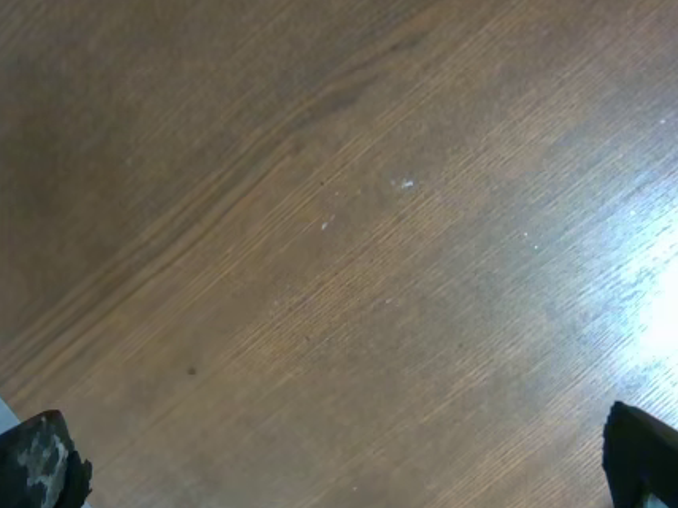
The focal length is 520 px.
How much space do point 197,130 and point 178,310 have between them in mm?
115

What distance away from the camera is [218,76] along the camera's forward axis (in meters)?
0.316

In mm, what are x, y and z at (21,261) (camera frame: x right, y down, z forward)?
(-211, 5, 332)

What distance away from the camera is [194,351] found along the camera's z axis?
0.332 m

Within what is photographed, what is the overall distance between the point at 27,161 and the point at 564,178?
0.339 m

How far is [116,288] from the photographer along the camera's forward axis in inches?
13.02

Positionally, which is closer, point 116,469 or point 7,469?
point 7,469

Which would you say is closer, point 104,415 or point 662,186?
point 662,186

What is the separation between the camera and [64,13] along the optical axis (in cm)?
31.6

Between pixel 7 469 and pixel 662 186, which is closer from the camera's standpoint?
pixel 7 469

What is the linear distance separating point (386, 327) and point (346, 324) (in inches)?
0.98

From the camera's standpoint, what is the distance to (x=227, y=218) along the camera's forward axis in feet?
1.061

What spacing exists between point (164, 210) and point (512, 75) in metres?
0.229

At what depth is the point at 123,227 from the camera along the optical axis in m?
0.327

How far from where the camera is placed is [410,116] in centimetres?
31.3

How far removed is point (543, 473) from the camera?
1.086 ft

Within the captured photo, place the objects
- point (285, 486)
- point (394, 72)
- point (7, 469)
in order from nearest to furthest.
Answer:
point (7, 469), point (394, 72), point (285, 486)

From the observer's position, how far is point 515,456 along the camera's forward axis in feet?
1.084

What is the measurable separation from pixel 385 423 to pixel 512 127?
199mm

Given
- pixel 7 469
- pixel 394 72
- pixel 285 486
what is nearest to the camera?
pixel 7 469

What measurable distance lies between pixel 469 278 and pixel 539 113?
107mm

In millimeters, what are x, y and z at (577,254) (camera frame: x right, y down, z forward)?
(144, 0, 317)

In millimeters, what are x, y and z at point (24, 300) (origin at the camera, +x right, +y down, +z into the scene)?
(-210, 31, 335)
